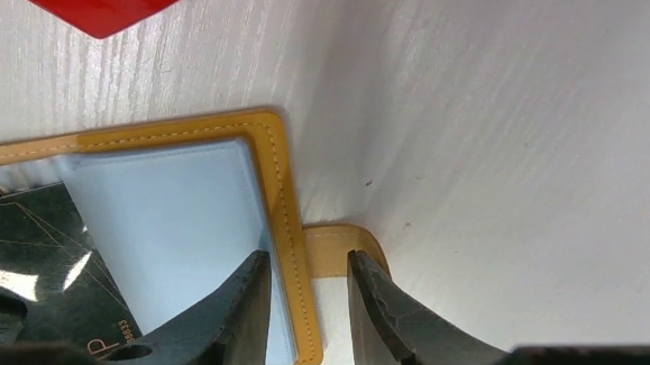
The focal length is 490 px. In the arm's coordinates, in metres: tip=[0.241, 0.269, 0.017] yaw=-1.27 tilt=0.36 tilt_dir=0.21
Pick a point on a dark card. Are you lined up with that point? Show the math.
Dark card: pixel (6, 247)
Spot straight below the gripper: (307, 240)
Offset right in the picture: about -0.094 m
Offset up in the picture: about 0.003 m
Picture right, in the arm's axes = (cos(yaw), sin(yaw)) = (cos(-1.27), sin(-1.27)) = (0.296, -0.955)
Picture up, in the arm's axes = (-sin(yaw), cos(yaw)) = (0.955, 0.296)
Move = offset right * picture right + offset up * picture up = -0.094 * (0.296, -0.955) + 0.003 * (0.955, 0.296) = (-0.025, 0.091) m
New position = tip + move = (0.241, 0.269) + (-0.025, 0.091) = (0.216, 0.360) m
Length of the move = sqrt((-0.025)^2 + 0.091^2) = 0.094 m
Lined up (within 0.02 m)? 0.094 >= 0.02, so no
